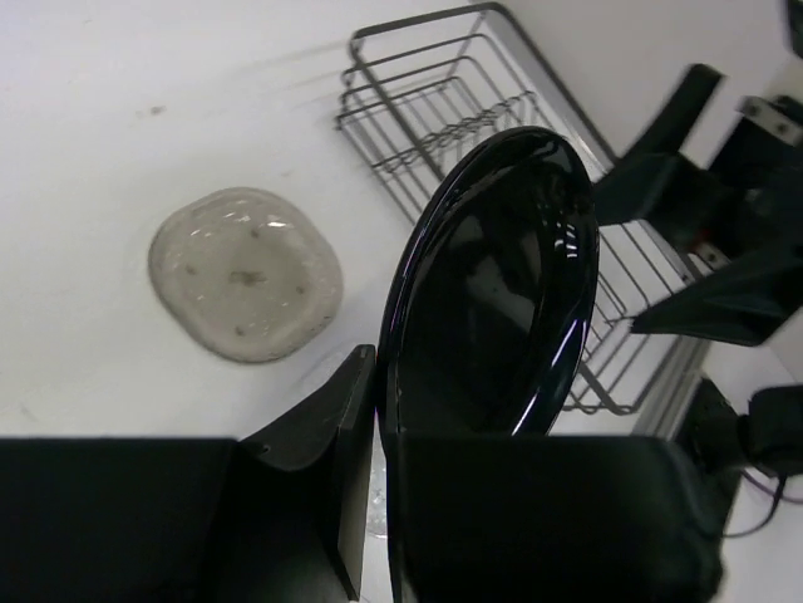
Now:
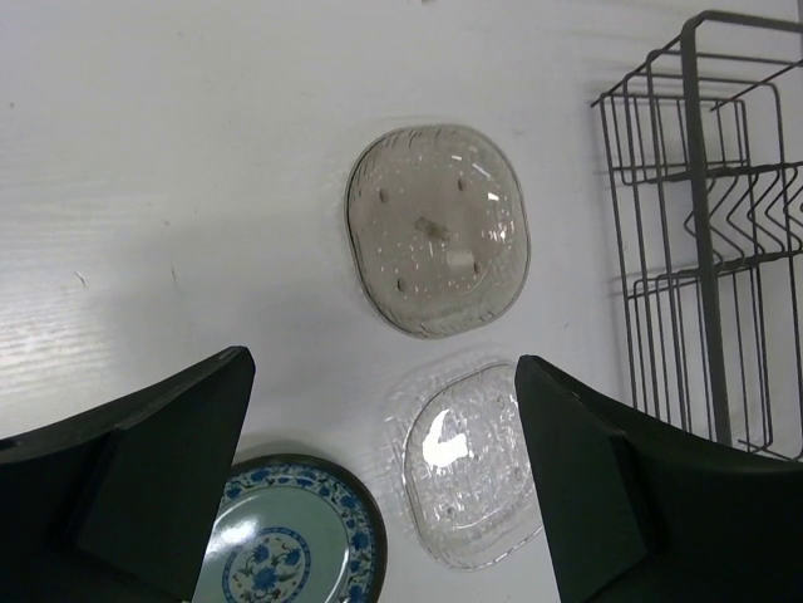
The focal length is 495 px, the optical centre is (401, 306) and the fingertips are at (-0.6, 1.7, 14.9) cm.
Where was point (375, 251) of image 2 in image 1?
[203, 315]
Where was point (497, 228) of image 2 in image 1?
[301, 252]
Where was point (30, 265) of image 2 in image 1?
out of view
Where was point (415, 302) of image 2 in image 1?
[258, 338]
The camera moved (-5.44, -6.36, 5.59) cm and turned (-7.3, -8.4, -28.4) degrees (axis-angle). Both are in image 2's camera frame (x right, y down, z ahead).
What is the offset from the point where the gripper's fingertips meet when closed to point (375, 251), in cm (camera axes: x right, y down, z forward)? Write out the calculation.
Match in image 1: (203, 315)
Lens distortion: small
Without the rotation = (203, 315) rotated by (7.3, 8.4, 28.4) degrees = (312, 179)
Disparity in y = 179 - 251 = -72 px
Pixels from centre = 179 - 306 = -127 px
Depth = (focal length * move down - pixels from centre * move ahead) / disparity = (495 * (-6.36) - (-127) * 5.59) / (-72) = (-3148.2 - (-709.93)) / (-72) = -2438.27 / (-72) = 33.9 cm
Right of the camera = (x - centre x) * depth / focal length = (375 - 401) * 33.9 / 495 = -1.8 cm
Down from the camera = (y - centre y) * depth / focal length = (251 - 306) * 33.9 / 495 = -3.8 cm
From the fingertips = (right, down, depth) - fingertips = (-1.8, -3.8, 33.9) - (-0.6, 1.7, 14.9) = (-1.2, -5.5, 19.0) cm
Is that point where the fingertips would close? no
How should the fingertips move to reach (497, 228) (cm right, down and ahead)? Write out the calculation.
Match in image 1: (301, 252)
Lens distortion: small
Without the rotation = (301, 252) rotated by (7.3, 8.4, 28.4) degrees = (424, 166)
Disparity in x = 424 - 497 = -73 px
Pixels from centre = 424 - 401 = 23 px
Depth = (focal length * move right - pixels from centre * move ahead) / disparity = (495 * (-5.44) - 23 * 5.59) / (-73) = (-2692.8 - 128.57) / (-73) = -2821.37 / (-73) = 38.6 cm
Right of the camera = (x - centre x) * depth / focal length = (497 - 401) * 38.6 / 495 = 7.5 cm
Down from the camera = (y - centre y) * depth / focal length = (228 - 306) * 38.6 / 495 = -6.1 cm
From the fingertips = (right, down, depth) - fingertips = (7.5, -6.1, 38.6) - (-0.6, 1.7, 14.9) = (8.1, -7.8, 23.7) cm
Is that point where the fingertips would close? no
